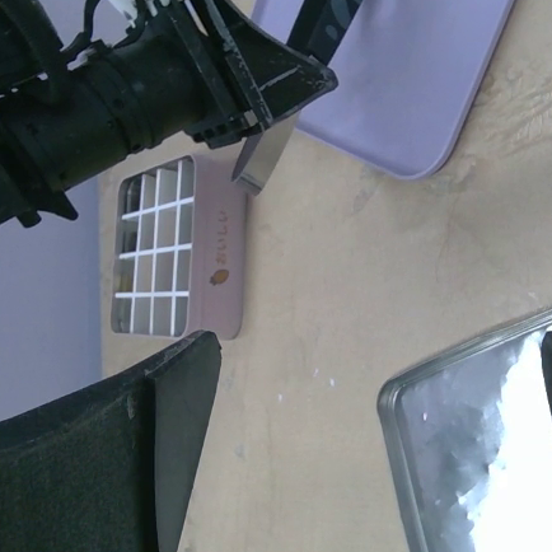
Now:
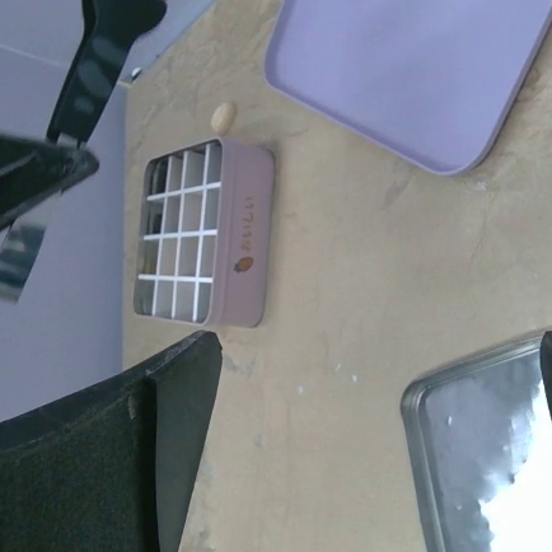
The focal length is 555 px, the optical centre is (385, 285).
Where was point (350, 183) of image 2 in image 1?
[320, 192]
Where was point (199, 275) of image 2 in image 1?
[175, 289]
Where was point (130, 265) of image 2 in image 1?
[107, 285]
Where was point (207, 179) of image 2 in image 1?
[181, 195]
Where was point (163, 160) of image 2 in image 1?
[136, 179]
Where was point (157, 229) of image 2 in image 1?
[132, 247]
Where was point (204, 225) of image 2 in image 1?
[178, 240]
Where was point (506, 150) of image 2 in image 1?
[467, 153]
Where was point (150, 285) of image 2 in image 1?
[127, 303]
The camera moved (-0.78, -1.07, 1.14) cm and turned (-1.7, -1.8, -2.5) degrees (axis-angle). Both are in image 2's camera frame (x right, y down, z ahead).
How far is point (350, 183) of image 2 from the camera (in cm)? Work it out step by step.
Same point in image 1: (320, 192)
Lens distortion: small
With the camera's turn undone = (320, 192) rotated by (1.7, 1.8, 2.5) degrees = (342, 173)
Parallax in y = 173 - 183 = -10 px
Pixels from centre = 173 - 285 = -112 px
Depth = (focal length · move down - pixels from centre · move ahead) / parallax = (555 · (-1.07) - (-112) · 1.14) / (-10) = (-593.85 - (-127.68)) / (-10) = -466.17 / (-10) = 46.6 cm
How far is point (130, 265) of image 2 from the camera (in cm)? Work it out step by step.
Same point in image 1: (107, 285)
Lens distortion: small
With the camera's turn undone = (107, 285) rotated by (1.7, 1.8, 2.5) degrees = (129, 257)
Parallax in y = 257 - 265 = -8 px, too small to triangulate
Depth ≈ 79.2 cm
